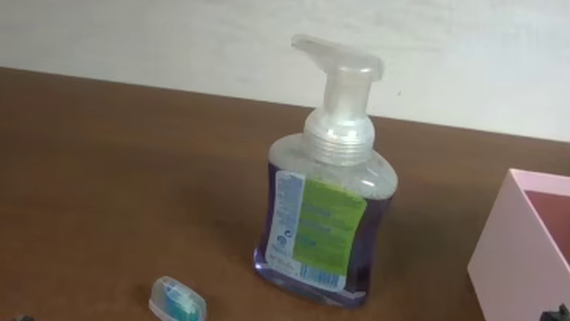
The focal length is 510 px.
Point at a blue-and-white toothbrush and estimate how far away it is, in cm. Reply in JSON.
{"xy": [175, 301], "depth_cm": 30.1}
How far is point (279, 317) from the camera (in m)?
0.326
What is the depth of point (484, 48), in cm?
59.2
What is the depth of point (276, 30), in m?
0.586
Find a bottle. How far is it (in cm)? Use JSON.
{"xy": [333, 180], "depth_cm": 29.1}
